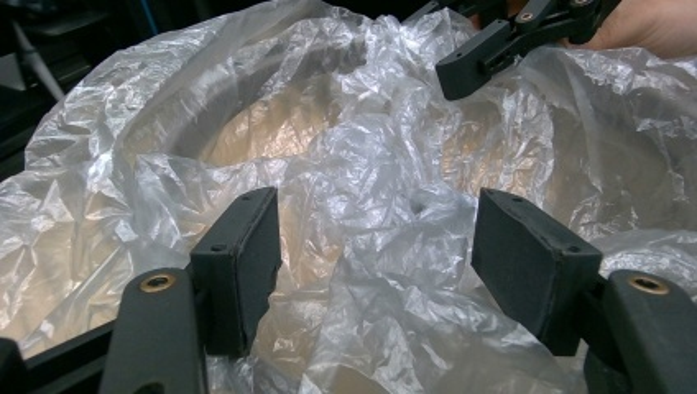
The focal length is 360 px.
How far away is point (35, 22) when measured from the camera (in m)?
1.736

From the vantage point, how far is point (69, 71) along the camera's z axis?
7.119 ft

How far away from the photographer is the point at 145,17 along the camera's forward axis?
2.095 metres
